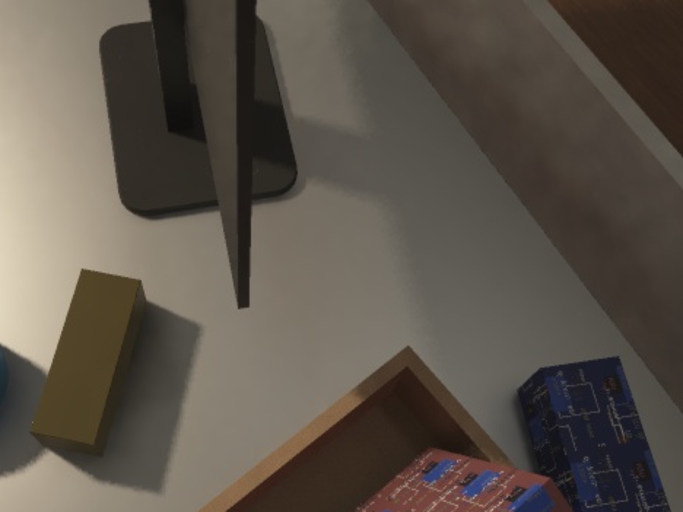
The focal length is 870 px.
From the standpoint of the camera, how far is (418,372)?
0.685 metres

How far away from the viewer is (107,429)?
70.0 cm

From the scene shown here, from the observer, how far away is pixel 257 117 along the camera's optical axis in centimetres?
84.4

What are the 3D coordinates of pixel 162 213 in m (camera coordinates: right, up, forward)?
(-0.167, 0.039, 0.799)

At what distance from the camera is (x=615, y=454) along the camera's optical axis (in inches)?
26.96

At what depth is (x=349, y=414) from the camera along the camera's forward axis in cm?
67.9

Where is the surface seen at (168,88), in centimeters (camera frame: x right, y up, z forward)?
(-15.4, 14.9, 76.4)

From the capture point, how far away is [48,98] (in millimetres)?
840

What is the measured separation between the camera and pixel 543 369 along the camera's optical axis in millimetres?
707

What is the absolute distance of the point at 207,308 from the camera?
767 millimetres

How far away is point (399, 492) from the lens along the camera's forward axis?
0.664m

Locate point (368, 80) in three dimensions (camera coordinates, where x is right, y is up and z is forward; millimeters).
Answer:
(27, 178, 887)
